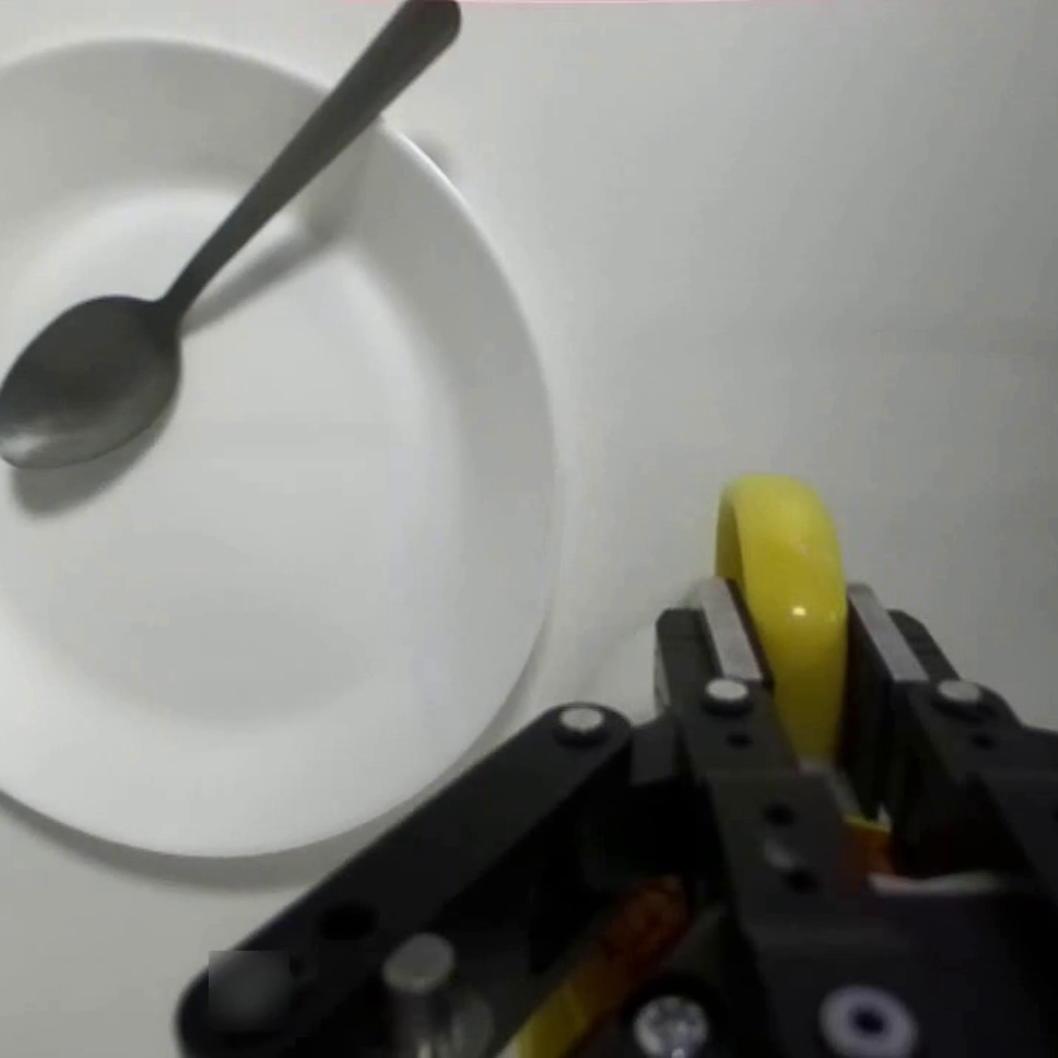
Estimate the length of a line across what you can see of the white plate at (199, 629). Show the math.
True size ≈ 18.7 cm
Edge pixels: (19, 59), (329, 834)
Size in the image = √((329 - 19)² + (834 - 59)²) = 835 px
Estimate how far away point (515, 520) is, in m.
0.227
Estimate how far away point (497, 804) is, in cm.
10.6
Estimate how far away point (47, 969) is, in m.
0.281
